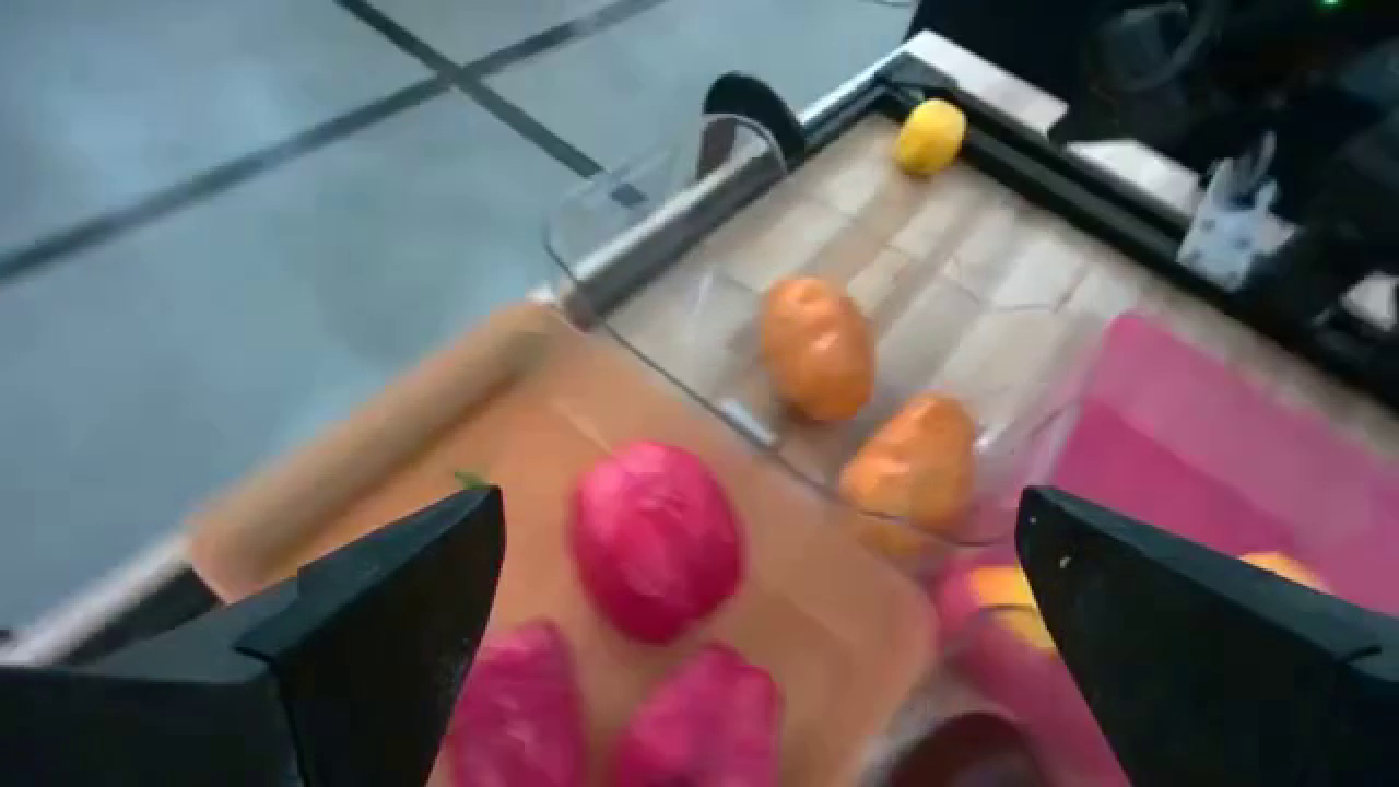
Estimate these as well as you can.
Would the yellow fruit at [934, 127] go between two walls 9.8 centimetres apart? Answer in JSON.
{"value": true}
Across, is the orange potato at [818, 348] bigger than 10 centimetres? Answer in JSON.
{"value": false}
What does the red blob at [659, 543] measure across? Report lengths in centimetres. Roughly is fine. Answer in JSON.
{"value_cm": 7}
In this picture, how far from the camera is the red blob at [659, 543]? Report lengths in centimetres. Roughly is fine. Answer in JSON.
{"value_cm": 29}
